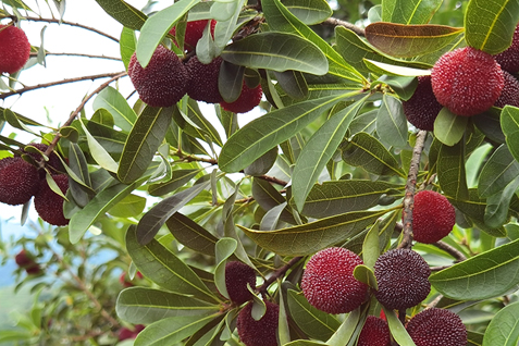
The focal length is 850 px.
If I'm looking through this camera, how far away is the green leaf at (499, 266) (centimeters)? 33.7
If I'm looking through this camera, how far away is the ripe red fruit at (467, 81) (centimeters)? 32.4
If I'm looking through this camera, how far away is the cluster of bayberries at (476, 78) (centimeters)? 32.4
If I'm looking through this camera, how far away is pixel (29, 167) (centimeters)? 40.4
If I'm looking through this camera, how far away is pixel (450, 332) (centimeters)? 34.1
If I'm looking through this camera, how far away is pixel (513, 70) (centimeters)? 34.6
